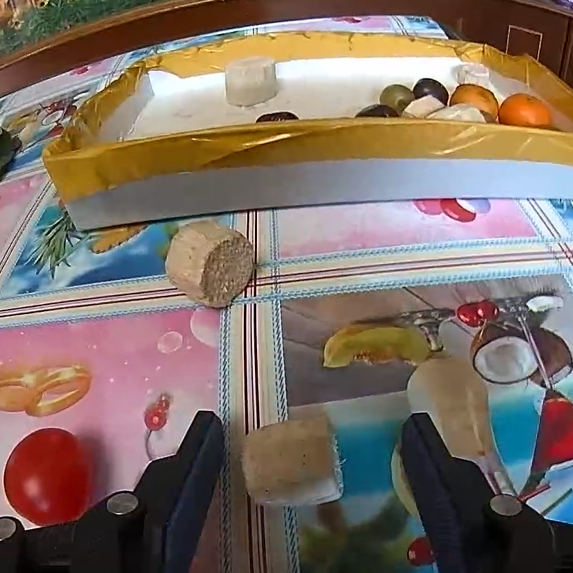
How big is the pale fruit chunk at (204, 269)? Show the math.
Physical size ~ 2.8 cm
Opposite edges: (189, 296), (229, 229)
Apparent size = sqrt((229 - 189)**2 + (296 - 229)**2) = 78 px
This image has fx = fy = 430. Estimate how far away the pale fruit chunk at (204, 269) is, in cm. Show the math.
Depth = focal length * physical size / apparent size = 430 * 2.8 / 78 = 15.4 cm
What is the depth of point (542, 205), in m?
0.195
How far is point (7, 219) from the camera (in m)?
0.222
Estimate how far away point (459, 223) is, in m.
0.187
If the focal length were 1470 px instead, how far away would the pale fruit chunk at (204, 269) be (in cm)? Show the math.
Depth = focal length * physical size / apparent size = 1470 * 2.8 / 78 = 52.8 cm
